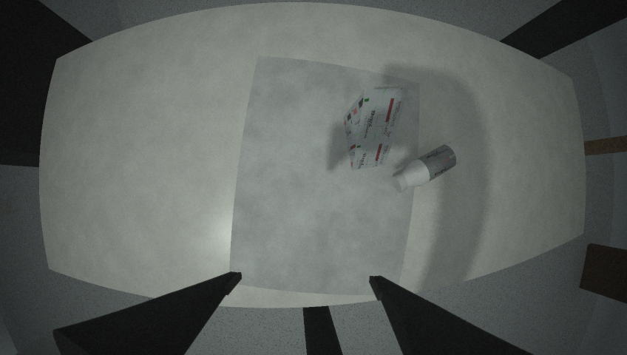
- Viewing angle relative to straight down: 5 degrees
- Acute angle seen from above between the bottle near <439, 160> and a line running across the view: 25 degrees
